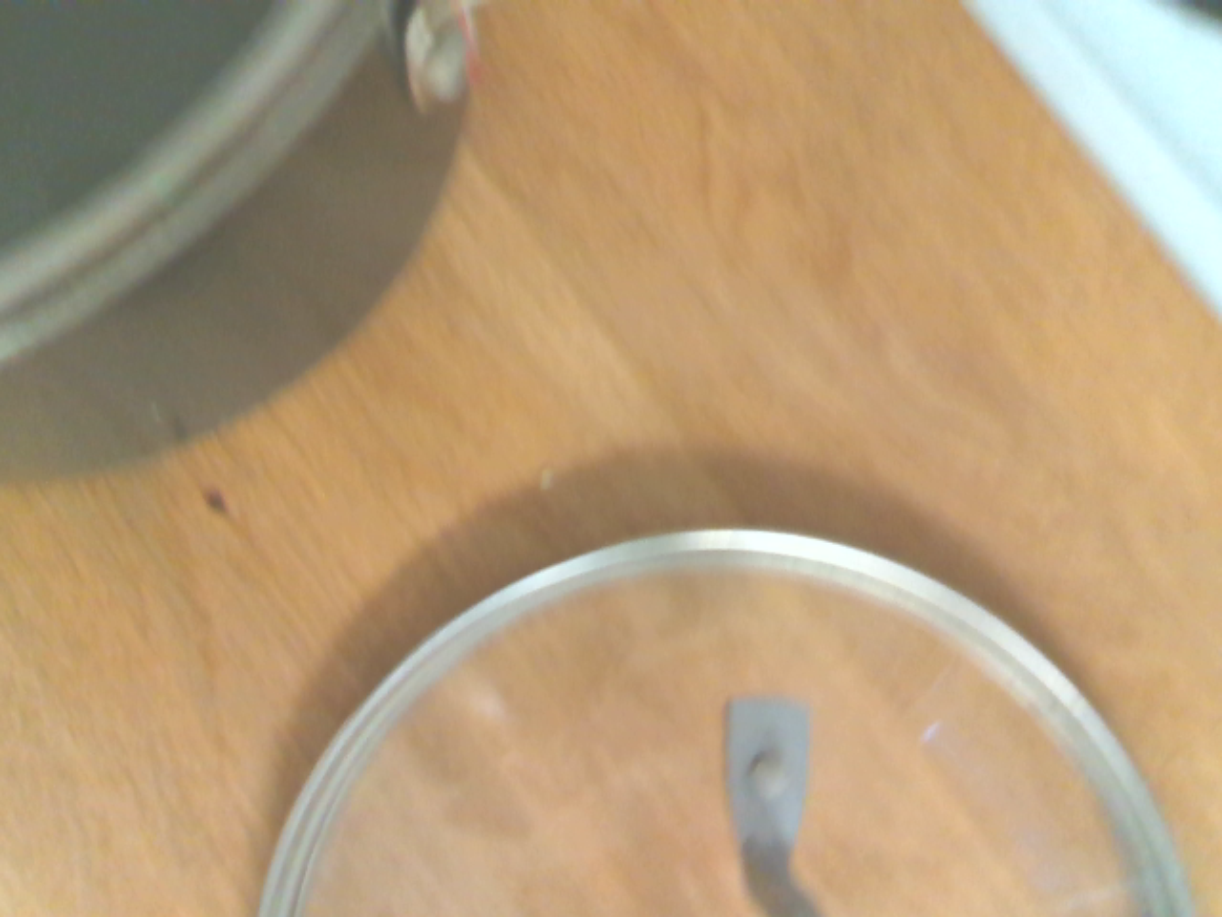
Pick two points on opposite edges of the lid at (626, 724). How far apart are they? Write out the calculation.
Physical size ~ 13.3 cm
Edges: (350, 724), (1102, 724)
Apparent size = 1102 - 350 = 752 px
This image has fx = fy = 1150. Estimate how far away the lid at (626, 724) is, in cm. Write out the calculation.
Distance = focal length * physical size / apparent size = 1150 * 13.3 / 752 = 20.3 cm
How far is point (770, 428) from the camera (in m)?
0.221
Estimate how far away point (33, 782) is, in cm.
20.3
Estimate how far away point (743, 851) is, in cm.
20.9
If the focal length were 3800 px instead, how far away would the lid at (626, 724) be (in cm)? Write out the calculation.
Distance = focal length * physical size / apparent size = 3800 * 13.3 / 752 = 67.2 cm
